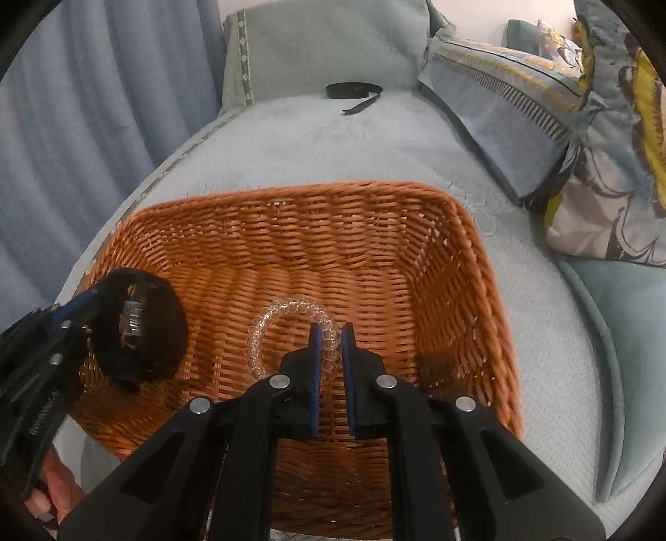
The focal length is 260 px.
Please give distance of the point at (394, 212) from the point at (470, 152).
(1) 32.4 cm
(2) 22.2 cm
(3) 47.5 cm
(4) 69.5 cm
(1) 32.4 cm

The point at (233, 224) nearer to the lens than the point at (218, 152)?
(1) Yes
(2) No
(1) Yes

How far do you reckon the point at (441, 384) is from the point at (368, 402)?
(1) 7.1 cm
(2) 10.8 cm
(1) 7.1 cm

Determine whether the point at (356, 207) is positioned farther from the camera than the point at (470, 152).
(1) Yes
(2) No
(2) No

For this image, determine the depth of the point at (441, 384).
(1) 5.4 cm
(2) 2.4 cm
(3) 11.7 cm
(3) 11.7 cm

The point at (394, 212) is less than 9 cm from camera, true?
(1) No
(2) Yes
(1) No

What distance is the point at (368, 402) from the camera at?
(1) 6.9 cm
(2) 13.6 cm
(1) 6.9 cm

